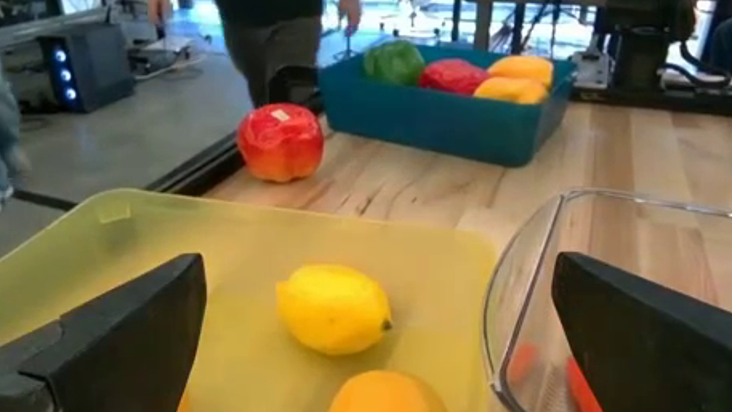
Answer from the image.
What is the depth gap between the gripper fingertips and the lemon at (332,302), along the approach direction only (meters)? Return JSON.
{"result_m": 0.142}
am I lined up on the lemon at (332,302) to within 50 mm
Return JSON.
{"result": false}
